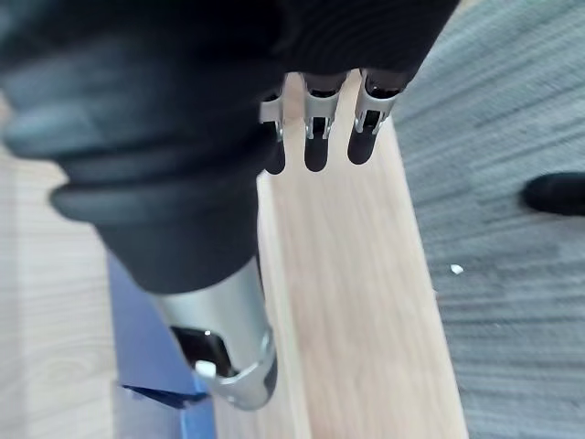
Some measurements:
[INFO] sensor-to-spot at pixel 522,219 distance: 49.3 cm
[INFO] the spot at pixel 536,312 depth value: 47.8 cm
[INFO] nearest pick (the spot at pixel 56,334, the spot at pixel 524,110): the spot at pixel 56,334
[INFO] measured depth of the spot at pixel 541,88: 47.6 cm
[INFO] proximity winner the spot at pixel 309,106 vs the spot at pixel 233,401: the spot at pixel 233,401
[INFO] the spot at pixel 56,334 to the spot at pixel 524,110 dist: 80.8 cm
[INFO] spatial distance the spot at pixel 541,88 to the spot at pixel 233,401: 68.0 cm
